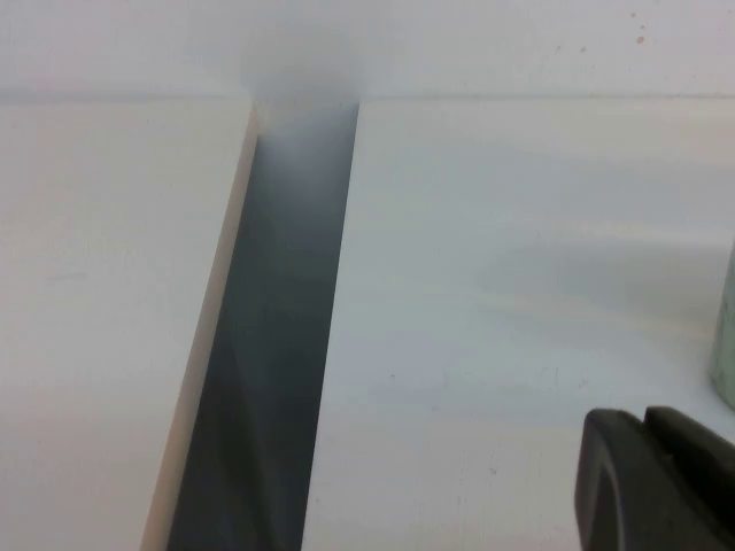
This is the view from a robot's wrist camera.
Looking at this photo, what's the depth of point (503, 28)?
55.0cm
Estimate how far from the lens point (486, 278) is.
40.2cm
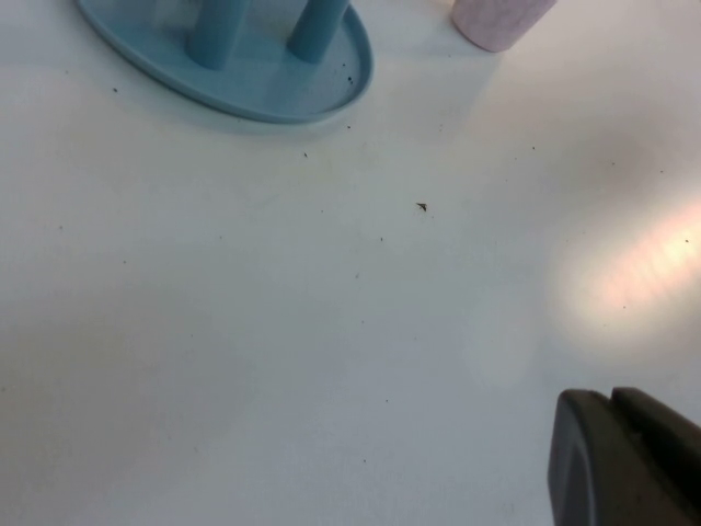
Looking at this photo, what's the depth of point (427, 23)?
50.8cm
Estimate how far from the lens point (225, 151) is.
33.2cm
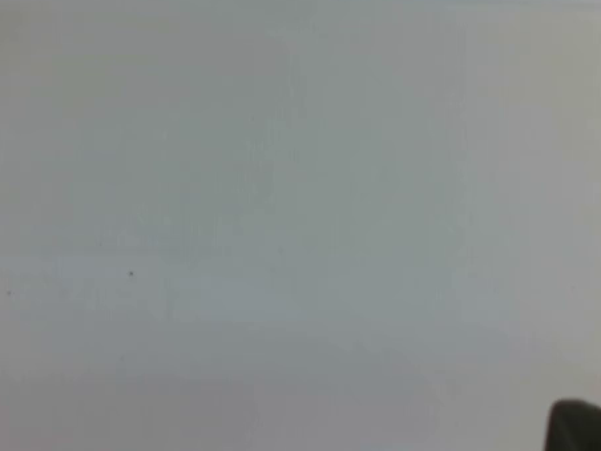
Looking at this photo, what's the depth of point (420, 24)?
50.8cm
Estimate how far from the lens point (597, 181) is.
40.7cm
